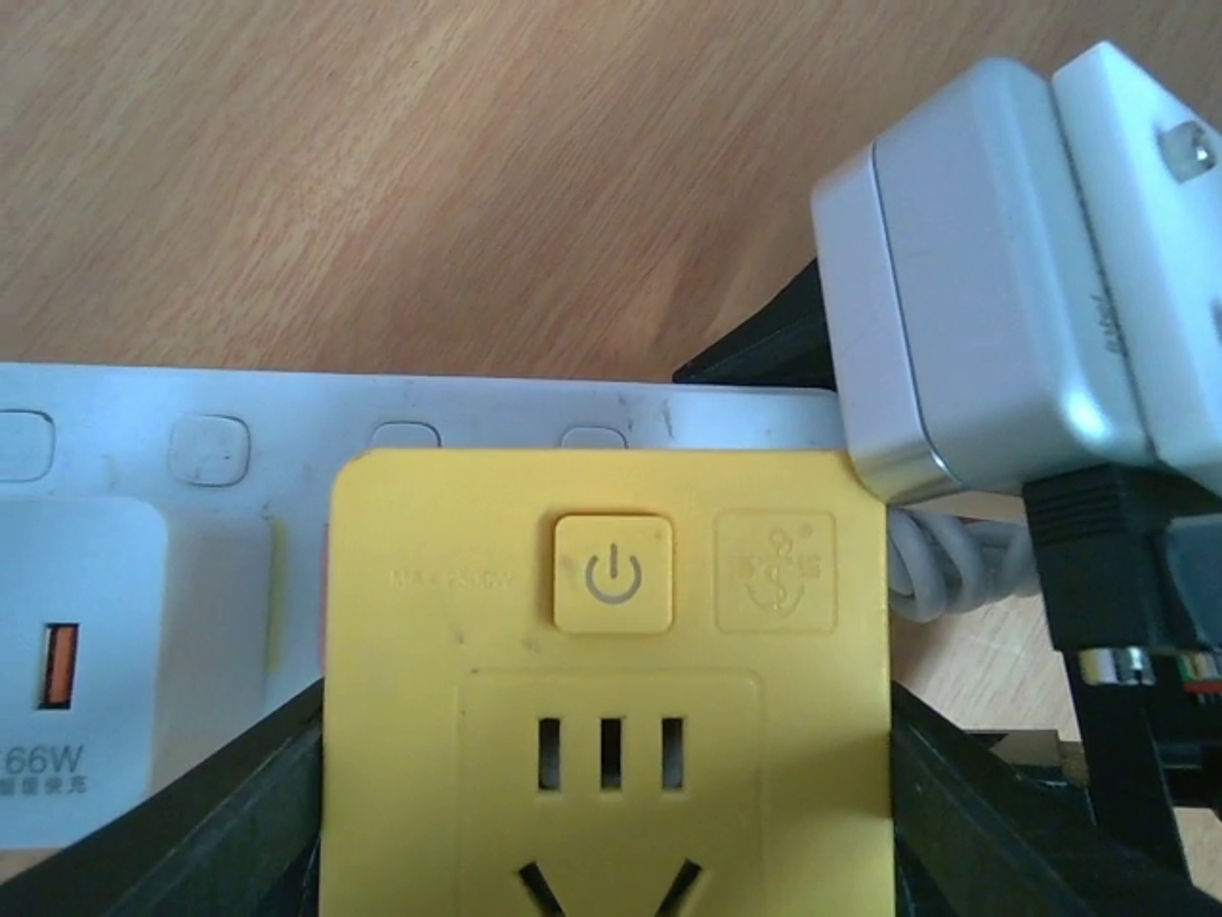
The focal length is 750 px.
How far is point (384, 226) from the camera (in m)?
0.199
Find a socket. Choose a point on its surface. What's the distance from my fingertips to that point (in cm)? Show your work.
Where the fingertips would meet: at (609, 717), depth ≈ 9.5 cm
Socket: at (608, 702), depth ≈ 7.9 cm
Forward = object depth − fingertip depth = 7.9 − 9.5 = -1.6 cm
Right of the fingertips ≈ 0.0 cm
Down from the fingertips ≈ -0.7 cm
Total distance = √(forward² + right² + down²) = √((-1.6)² + 0.0² + (-0.7)²) = 1.7 cm
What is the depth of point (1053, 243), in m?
0.065
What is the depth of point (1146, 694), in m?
0.104
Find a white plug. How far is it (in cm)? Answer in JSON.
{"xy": [125, 669], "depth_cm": 10.0}
